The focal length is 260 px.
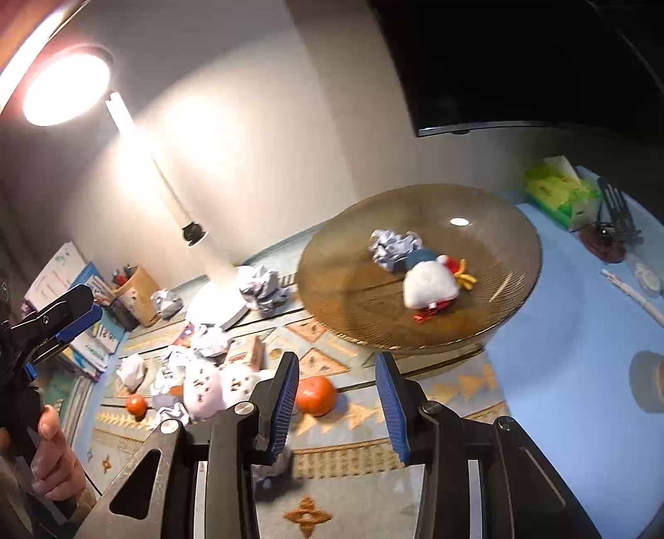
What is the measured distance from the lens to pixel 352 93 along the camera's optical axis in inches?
11.49

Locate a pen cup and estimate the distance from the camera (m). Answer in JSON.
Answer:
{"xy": [139, 292], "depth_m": 0.435}

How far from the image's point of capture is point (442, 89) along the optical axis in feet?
0.670

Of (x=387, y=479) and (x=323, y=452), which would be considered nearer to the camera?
(x=387, y=479)

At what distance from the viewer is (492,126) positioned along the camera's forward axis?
22.7cm

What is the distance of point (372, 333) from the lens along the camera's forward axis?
27.8cm

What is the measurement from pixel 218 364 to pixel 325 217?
0.296 meters

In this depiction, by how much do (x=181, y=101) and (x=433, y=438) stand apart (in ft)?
1.613

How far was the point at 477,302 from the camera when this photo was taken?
0.822 feet

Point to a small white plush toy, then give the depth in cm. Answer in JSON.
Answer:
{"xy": [432, 284], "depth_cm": 25.2}

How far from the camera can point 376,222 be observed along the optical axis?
0.359 m

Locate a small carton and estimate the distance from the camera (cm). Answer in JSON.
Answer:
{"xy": [245, 350], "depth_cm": 29.0}

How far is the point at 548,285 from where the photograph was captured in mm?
232

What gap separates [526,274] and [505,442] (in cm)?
19.0

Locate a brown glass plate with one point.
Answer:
(490, 303)

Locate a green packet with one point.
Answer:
[556, 191]

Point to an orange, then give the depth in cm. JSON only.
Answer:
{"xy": [316, 395], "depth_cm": 21.5}

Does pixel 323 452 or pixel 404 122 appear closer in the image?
pixel 323 452

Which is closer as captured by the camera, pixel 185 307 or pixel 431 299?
pixel 431 299

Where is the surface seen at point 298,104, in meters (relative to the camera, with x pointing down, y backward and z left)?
(-0.282, -0.300, 0.054)

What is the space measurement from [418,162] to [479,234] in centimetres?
16.6

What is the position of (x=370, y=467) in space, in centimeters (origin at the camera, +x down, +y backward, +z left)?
(14.6, -17.9, -3.0)

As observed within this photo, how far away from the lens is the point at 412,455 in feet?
0.205
